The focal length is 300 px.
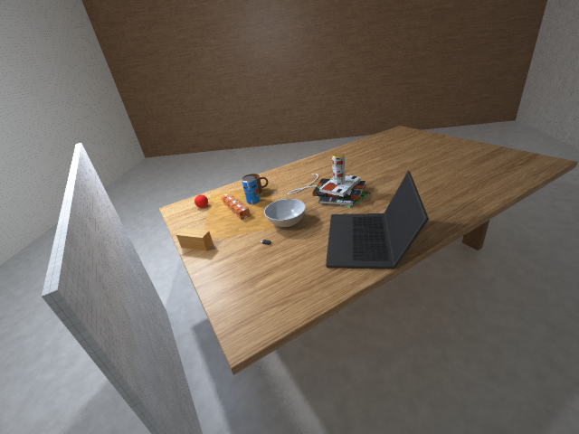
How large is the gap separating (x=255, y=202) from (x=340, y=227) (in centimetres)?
45.8

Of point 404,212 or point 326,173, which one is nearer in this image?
point 404,212

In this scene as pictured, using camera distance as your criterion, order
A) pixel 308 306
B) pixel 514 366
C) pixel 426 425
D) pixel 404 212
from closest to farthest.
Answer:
pixel 308 306 < pixel 404 212 < pixel 426 425 < pixel 514 366

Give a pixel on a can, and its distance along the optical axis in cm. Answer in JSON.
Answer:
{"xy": [251, 190], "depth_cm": 136.3}

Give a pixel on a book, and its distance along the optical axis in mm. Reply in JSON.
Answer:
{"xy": [340, 188], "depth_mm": 1299}

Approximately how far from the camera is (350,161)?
1.698 metres

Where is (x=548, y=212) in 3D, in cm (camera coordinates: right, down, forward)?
(185.4, -2.9, 211.7)

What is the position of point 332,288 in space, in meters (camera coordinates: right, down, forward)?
(0.129, 0.215, 0.886)

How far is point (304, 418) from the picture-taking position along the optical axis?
119.3 cm

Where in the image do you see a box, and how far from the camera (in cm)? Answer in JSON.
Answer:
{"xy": [235, 206], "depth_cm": 132.2}

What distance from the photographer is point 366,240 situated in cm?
103.9

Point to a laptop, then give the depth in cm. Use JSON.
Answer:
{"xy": [377, 232], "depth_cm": 107.1}

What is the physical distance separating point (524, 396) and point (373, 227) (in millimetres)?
902

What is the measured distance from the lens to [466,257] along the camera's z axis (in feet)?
6.057

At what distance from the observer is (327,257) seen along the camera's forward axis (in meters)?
0.994

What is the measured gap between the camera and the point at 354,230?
3.620ft

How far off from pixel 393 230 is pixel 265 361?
90.0 centimetres

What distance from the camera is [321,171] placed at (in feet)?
5.350

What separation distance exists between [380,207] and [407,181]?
22.2 cm

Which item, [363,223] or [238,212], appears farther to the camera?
[238,212]

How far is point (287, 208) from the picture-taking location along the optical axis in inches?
50.41
